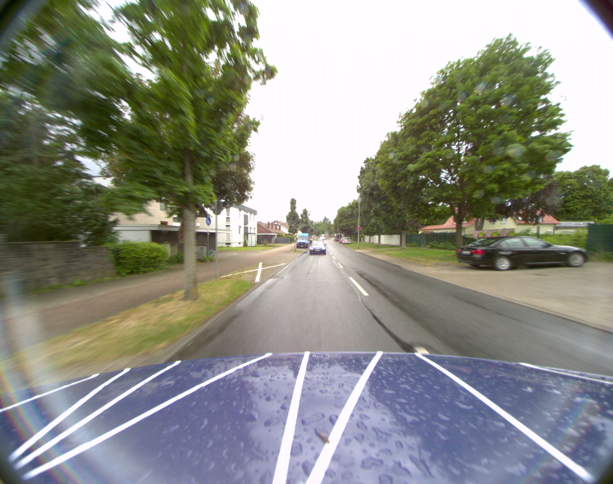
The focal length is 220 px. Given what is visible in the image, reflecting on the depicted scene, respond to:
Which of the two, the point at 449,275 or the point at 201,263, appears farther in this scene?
the point at 201,263

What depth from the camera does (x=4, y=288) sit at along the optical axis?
5.26 meters

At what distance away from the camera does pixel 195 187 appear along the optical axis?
205 inches

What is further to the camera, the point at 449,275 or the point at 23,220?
the point at 449,275

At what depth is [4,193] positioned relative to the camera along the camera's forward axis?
603cm

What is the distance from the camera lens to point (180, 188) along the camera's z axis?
472 centimetres

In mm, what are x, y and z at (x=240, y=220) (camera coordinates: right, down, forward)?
(-11270, -3945, 36038)

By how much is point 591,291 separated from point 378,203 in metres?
17.0

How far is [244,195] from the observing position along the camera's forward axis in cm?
1660

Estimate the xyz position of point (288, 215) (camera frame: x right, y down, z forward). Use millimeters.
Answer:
(-2397, -3670, 27493)

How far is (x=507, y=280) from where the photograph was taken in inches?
314

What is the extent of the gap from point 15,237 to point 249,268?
8.43 meters

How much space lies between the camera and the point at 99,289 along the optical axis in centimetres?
686

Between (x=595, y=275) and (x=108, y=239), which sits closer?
(x=595, y=275)

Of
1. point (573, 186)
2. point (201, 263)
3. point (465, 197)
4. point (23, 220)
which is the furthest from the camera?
point (573, 186)

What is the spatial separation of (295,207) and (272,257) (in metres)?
9.67

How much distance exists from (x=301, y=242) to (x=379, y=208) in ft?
56.0

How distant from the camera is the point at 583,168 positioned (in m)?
44.4

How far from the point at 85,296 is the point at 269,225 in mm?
56957

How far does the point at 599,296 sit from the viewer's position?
5.66 metres

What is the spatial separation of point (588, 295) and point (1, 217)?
16.3 metres

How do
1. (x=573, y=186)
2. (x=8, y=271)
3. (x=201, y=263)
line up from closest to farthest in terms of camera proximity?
(x=8, y=271)
(x=201, y=263)
(x=573, y=186)

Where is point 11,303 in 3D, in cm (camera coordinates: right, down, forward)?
(-719, 143, 523)
